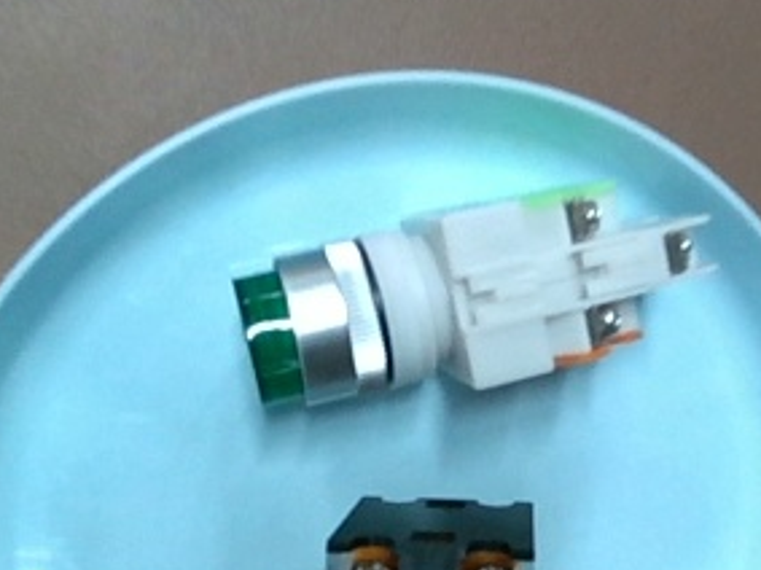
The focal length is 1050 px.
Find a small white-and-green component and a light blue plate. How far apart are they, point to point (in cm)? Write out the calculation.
Small white-and-green component: at (514, 289), depth ≈ 17.5 cm
Light blue plate: at (114, 522), depth ≈ 18.9 cm
Offset across the image ≈ 8.4 cm
Depth offset = 18.9 − 17.5 = 1.4 cm
Distance = √(offset across the image² + depth offset²) = √(8.4² + 1.4²) = 8.5 cm
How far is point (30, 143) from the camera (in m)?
0.184
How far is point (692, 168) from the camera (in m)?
0.201
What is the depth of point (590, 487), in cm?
21.6
